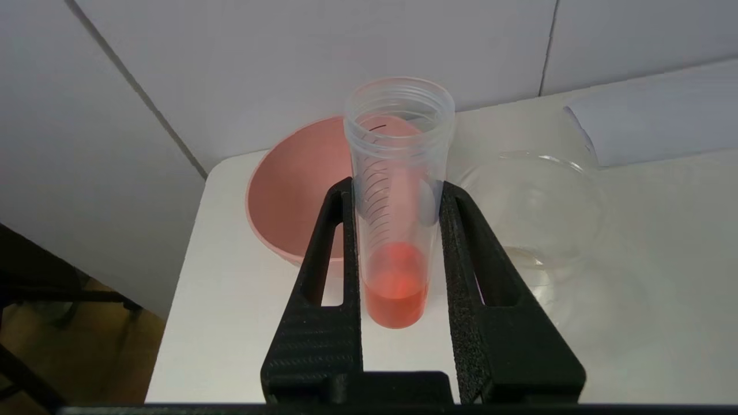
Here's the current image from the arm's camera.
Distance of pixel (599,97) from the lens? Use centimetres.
38.7 cm.

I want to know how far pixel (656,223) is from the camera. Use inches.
11.6 in.

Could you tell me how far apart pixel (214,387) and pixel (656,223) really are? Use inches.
14.7 in.

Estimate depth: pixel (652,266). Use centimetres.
27.6 cm.

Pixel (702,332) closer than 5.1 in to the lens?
Nope.

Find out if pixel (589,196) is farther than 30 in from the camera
Nope.

